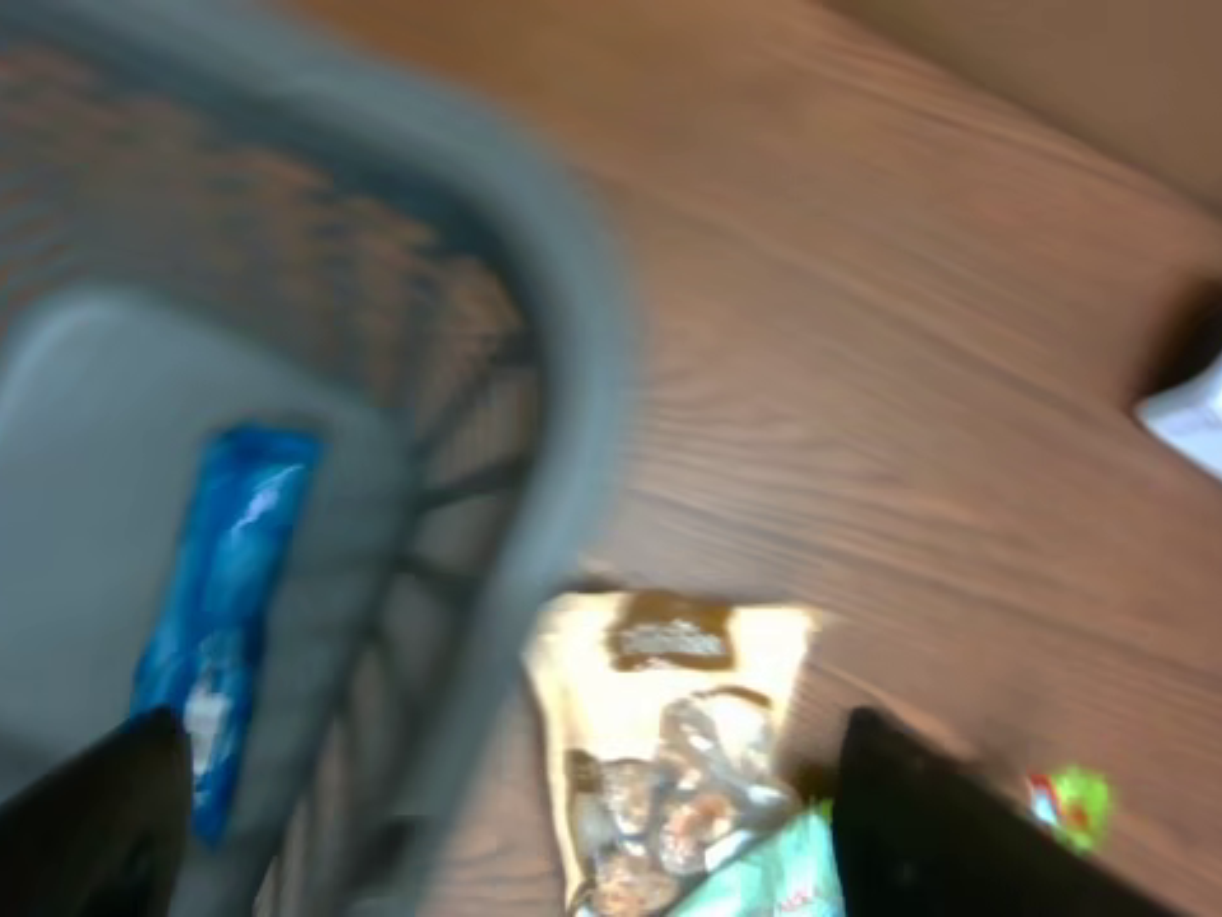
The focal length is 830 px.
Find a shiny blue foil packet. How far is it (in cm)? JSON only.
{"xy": [204, 648], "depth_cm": 39.4}
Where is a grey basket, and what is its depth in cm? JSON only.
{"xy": [92, 227], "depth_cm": 35.8}
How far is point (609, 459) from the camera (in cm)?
18.6
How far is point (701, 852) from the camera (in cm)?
43.1
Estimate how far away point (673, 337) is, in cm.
48.7
